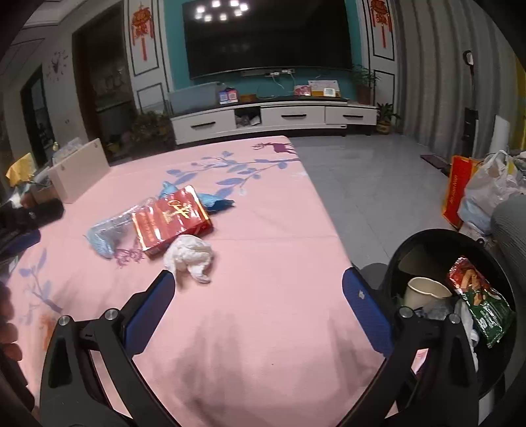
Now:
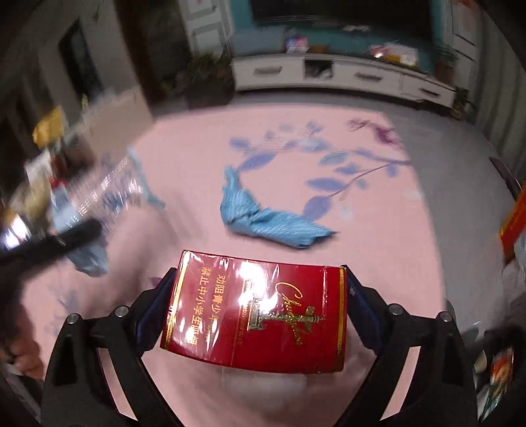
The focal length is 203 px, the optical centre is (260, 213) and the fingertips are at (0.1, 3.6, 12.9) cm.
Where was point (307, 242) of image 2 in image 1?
[211, 204]
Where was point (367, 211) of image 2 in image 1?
[259, 188]
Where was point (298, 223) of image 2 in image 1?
[207, 197]
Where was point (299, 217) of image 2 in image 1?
[207, 194]
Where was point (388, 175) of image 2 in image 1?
[279, 168]
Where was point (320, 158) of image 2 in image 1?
[229, 169]
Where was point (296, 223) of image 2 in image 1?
[205, 197]
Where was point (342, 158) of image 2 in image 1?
[245, 166]
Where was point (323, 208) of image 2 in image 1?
[227, 192]
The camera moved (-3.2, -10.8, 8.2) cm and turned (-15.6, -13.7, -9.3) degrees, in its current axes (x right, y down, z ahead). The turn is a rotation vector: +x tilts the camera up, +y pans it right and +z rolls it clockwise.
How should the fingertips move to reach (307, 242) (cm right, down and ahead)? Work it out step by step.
Match in image 1: (211, 204)
Lens distortion: small
With the camera's turn undone = (211, 204) rotated by (15.6, 13.7, 9.3) degrees = (266, 143)
Disparity in y = 143 - 242 = -99 px
Pixels from centre = 143 - 213 = -70 px
Depth = (focal length * move down - pixels from centre * move ahead) / disparity = (203 * (-10.8) - (-70) * 8.2) / (-99) = (-2192.4 - (-574)) / (-99) = -1618.4 / (-99) = 16.3 cm
Right of the camera = (x - centre x) * depth / focal length = (307 - 260) * 16.3 / 203 = 3.8 cm
Down from the camera = (y - centre y) * depth / focal length = (242 - 213) * 16.3 / 203 = 2.3 cm
From the fingertips = (right, down, depth) - fingertips = (3.8, 2.3, 16.3) - (0.1, 3.6, 12.9) = (3.7, -1.3, 3.4) cm
Is that point where the fingertips would close? no
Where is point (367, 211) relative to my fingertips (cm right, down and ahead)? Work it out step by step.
Match in image 1: (259, 188)
Lens distortion: large, but it mostly cancels out here
With the camera's turn undone = (259, 188) rotated by (15.6, 13.7, 9.3) degrees = (320, 131)
Disparity in y = 131 - 211 = -80 px
Pixels from centre = 131 - 213 = -82 px
Depth = (focal length * move down - pixels from centre * move ahead) / disparity = (203 * (-10.8) - (-82) * 8.2) / (-80) = (-2192.4 - (-672.4)) / (-80) = -1520 / (-80) = 19.0 cm
Right of the camera ≈ 11.2 cm
Down from the camera ≈ -0.2 cm
From the fingertips = (right, down, depth) - fingertips = (11.2, -0.2, 19.0) - (0.1, 3.6, 12.9) = (11.1, -3.8, 6.1) cm
Is that point where the fingertips would close? no
